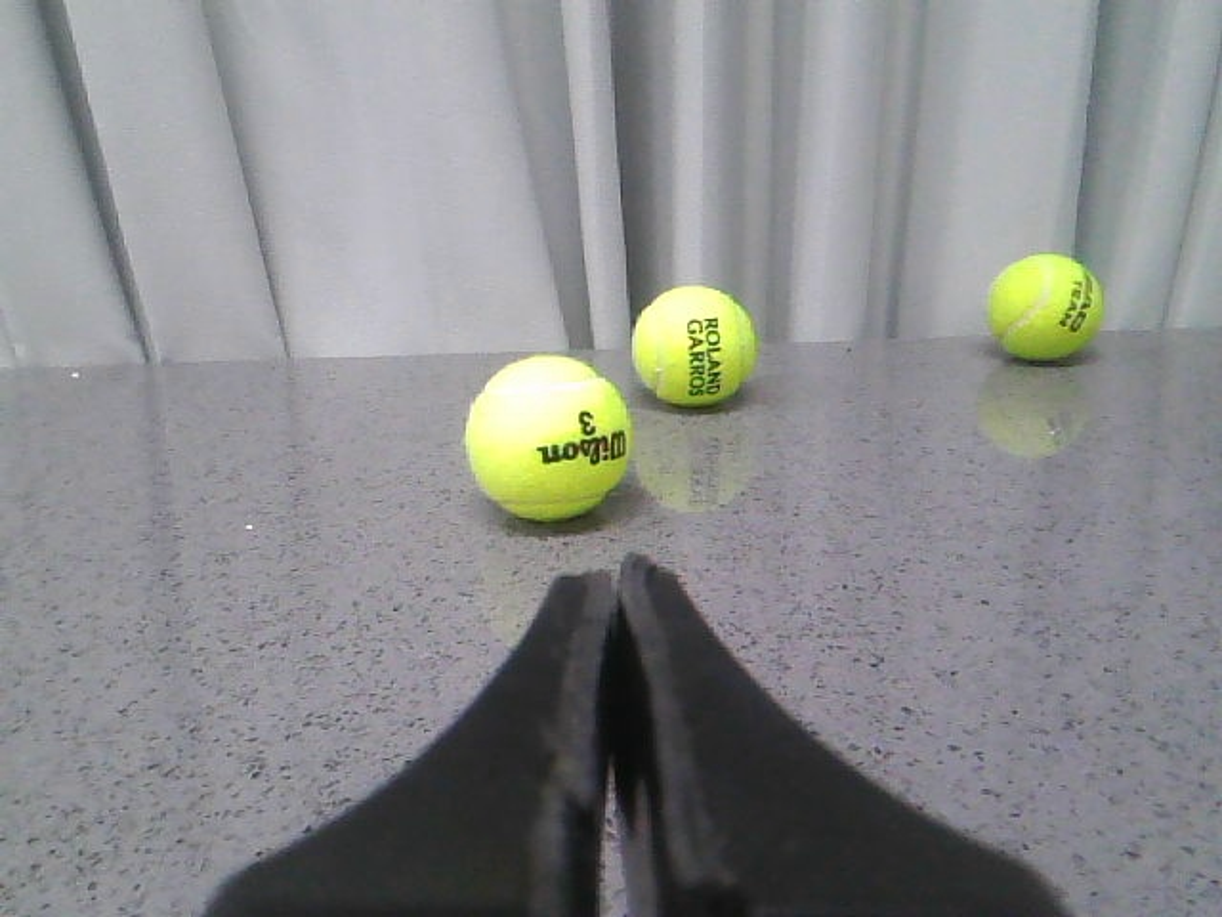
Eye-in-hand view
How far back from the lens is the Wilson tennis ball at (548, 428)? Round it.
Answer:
36 centimeters
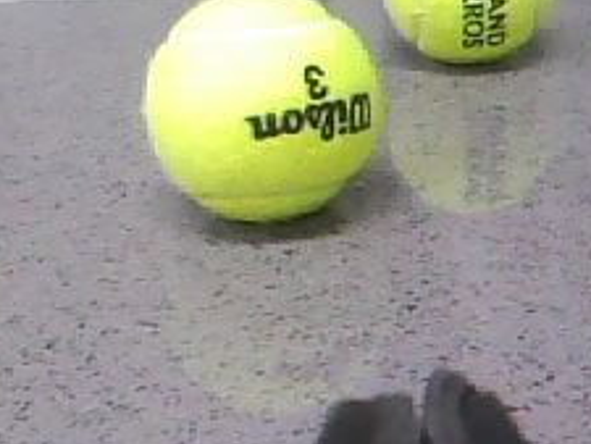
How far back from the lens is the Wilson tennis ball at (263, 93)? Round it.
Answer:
35 centimeters
